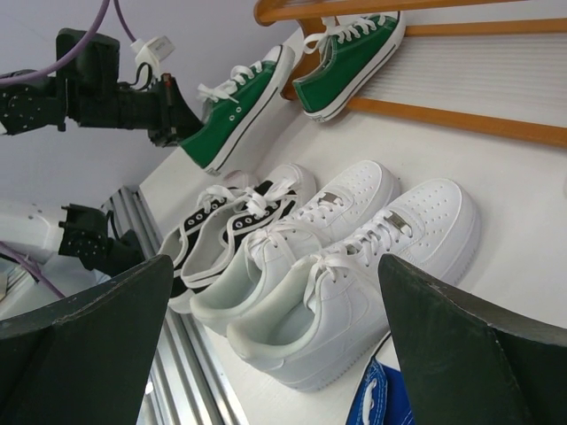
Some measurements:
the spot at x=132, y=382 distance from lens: 11 cm
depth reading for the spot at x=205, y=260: 48 cm
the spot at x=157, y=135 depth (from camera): 53 cm
